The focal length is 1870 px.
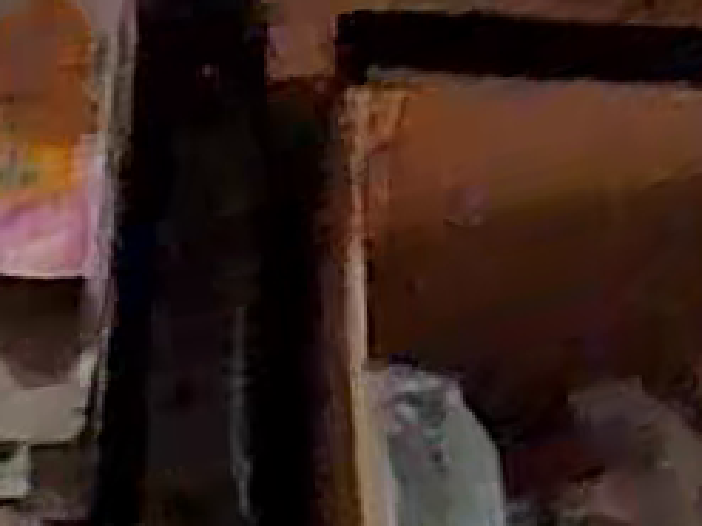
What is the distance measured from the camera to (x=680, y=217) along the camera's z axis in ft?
2.718

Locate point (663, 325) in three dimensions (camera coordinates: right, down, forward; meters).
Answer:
(0.136, 0.027, 0.842)

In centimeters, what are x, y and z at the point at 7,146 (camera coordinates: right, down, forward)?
(-11.9, -4.0, 64.2)

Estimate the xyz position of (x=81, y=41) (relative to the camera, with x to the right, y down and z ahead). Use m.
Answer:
(-0.099, -0.082, 0.684)

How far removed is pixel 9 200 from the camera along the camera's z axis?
625 mm

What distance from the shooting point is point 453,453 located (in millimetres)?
767

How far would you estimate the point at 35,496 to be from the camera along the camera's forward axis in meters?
0.632

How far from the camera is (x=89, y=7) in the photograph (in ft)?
2.286

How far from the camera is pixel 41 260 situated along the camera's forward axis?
0.609 meters

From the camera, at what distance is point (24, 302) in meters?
0.611

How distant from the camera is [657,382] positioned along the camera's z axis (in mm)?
845

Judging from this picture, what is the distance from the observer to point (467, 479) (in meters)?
0.765
